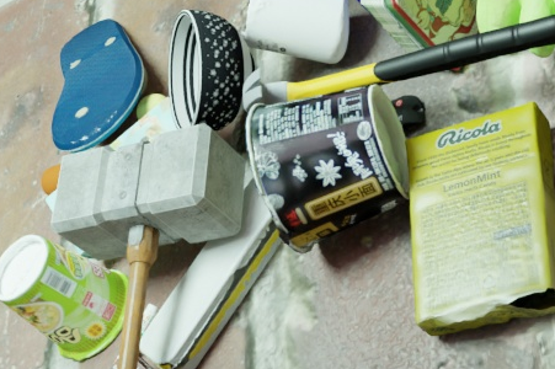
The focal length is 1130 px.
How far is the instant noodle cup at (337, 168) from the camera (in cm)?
97.3
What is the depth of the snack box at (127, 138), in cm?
114.8
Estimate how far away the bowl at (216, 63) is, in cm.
108.5
